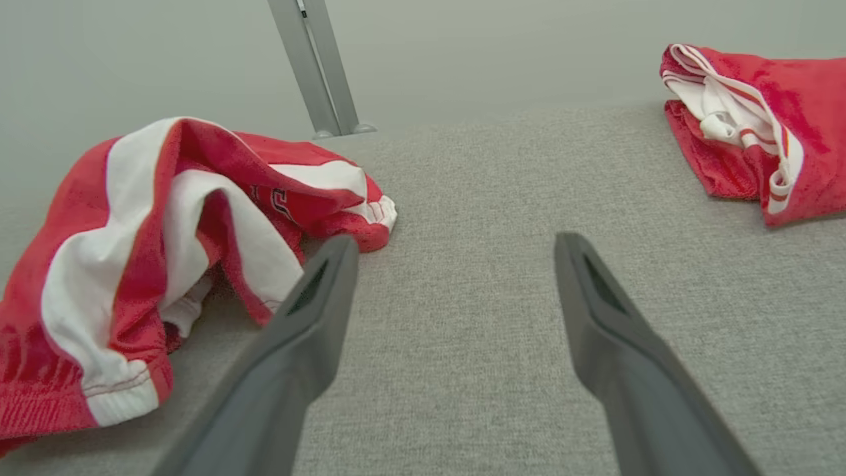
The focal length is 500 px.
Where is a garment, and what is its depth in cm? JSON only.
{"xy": [190, 203], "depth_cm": 19.2}
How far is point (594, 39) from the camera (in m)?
0.693
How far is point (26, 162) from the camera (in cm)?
81.9
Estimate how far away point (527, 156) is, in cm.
34.4
